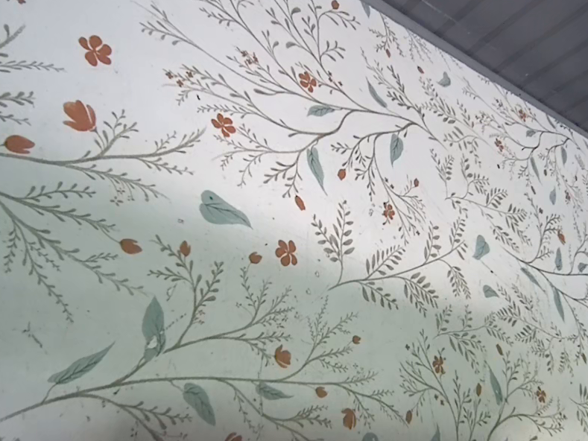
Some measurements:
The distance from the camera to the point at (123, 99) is 283 mm.
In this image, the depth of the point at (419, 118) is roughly 451 mm.
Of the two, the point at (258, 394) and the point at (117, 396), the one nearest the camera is the point at (117, 396).
